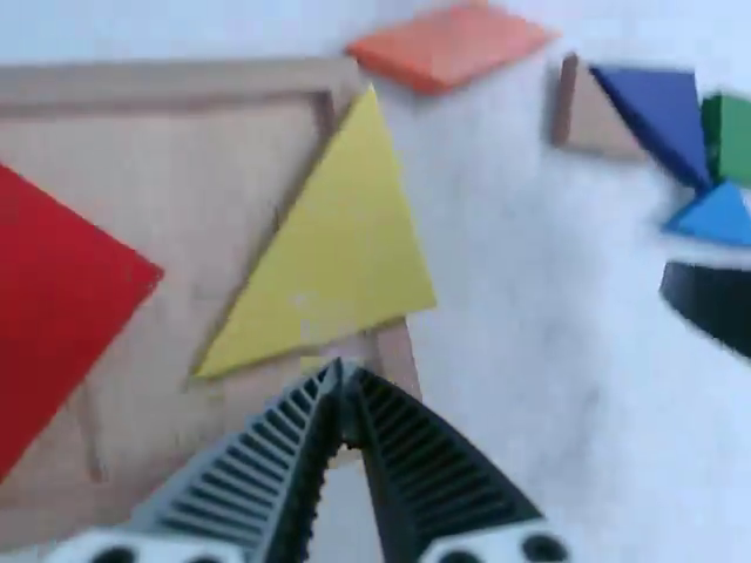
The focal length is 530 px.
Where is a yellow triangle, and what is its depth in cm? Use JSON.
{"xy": [340, 272], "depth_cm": 14.9}
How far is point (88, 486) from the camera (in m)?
0.132
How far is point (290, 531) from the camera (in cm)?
8.4
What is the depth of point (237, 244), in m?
0.150
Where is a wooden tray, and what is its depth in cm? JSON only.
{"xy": [185, 157], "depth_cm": 14.7}
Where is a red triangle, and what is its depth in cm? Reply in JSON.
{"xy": [74, 284], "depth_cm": 13.1}
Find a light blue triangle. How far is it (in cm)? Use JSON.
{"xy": [716, 217], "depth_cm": 18.9}
